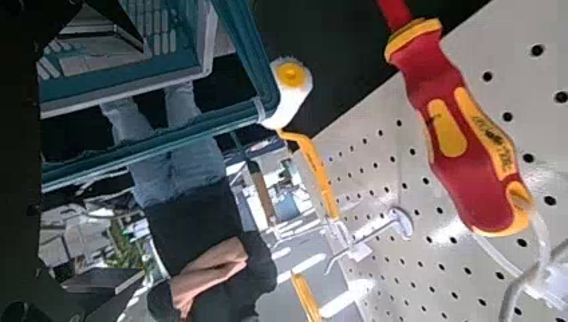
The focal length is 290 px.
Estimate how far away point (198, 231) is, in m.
1.29
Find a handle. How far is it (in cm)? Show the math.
Position in the image: (472, 157)
Opposite edges: (400, 32), (516, 231)
Size in pixels = sqrt((516 - 400)**2 + (231 - 32)**2) = 230 px
Actual size ~ 9.6 cm
Depth = focal length * actual size / size in pixels = 290 * 9.6 / 230 = 12.1 cm
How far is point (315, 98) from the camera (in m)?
0.43
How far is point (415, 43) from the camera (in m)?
0.12
